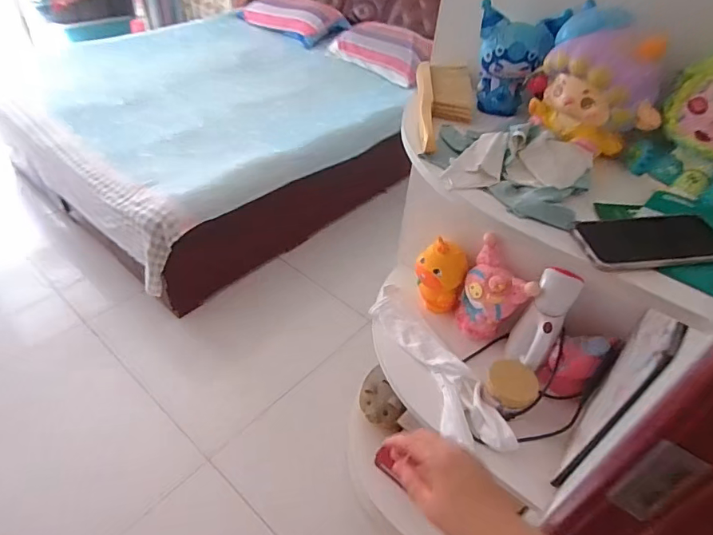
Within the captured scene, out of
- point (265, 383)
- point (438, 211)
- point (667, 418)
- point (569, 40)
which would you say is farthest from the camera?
point (265, 383)

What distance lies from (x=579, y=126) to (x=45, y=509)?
1529mm

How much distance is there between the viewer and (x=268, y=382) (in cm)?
171.1

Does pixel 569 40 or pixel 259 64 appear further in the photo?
pixel 259 64

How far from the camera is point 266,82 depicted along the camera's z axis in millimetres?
2333

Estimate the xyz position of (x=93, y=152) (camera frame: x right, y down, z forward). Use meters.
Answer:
(-0.996, -0.433, 1.712)

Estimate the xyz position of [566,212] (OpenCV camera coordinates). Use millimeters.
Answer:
(254, -67, 571)

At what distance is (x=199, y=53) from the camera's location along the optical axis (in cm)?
254.3

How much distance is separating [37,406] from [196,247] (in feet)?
2.319

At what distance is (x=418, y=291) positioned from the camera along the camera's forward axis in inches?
44.52

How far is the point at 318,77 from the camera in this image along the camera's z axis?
238.6 cm

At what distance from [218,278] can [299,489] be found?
846 mm

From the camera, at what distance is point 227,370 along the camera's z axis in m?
1.737

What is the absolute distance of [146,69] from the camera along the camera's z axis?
232.2 cm

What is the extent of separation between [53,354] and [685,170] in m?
1.613

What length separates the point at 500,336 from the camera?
1.042 meters

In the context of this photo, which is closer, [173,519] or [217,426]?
[173,519]

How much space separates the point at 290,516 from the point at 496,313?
0.989 m

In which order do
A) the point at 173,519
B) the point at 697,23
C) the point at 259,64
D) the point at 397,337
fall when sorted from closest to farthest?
the point at 697,23
the point at 397,337
the point at 173,519
the point at 259,64

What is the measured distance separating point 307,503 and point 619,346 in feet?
3.560

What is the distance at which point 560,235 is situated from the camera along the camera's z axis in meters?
0.562

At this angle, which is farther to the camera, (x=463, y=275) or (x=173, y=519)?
(x=173, y=519)

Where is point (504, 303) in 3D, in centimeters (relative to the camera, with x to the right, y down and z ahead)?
(30.0, 7.2, 95.4)
